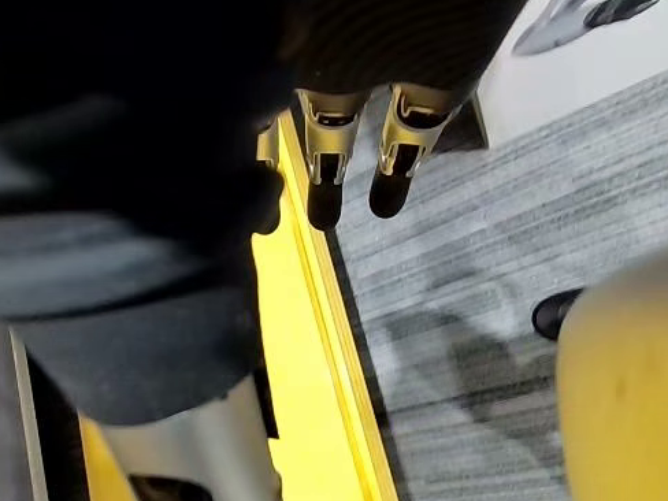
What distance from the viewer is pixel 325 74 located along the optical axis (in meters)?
0.08

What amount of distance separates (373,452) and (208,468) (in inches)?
15.79

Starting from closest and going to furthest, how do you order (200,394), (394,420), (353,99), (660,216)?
(200,394) < (353,99) < (660,216) < (394,420)

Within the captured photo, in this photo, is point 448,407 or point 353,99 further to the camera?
point 448,407

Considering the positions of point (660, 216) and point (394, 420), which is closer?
point (660, 216)

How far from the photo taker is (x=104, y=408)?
6.1 centimetres

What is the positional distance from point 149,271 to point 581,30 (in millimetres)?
464

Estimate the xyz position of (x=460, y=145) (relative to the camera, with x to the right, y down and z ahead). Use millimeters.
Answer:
(171, -141, 598)

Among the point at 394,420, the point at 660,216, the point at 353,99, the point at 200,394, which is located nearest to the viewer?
the point at 200,394

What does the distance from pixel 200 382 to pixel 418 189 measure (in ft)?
1.91

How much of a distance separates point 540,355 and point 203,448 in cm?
54.1

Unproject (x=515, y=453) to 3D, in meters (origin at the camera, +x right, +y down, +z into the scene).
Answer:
(0.227, 0.256, 0.515)

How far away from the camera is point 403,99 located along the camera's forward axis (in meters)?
0.12

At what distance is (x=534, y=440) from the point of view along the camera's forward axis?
1.672ft

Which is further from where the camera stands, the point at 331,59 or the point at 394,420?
the point at 394,420

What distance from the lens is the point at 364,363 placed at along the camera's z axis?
618 millimetres

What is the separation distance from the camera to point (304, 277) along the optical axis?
0.46 m

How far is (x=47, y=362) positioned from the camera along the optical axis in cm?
5.9

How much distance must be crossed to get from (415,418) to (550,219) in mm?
315

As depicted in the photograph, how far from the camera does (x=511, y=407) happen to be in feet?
1.73

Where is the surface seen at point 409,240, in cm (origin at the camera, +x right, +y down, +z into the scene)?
(10.8, -1.3, 61.2)

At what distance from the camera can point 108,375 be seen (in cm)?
5.9

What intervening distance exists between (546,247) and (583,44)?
0.22 m
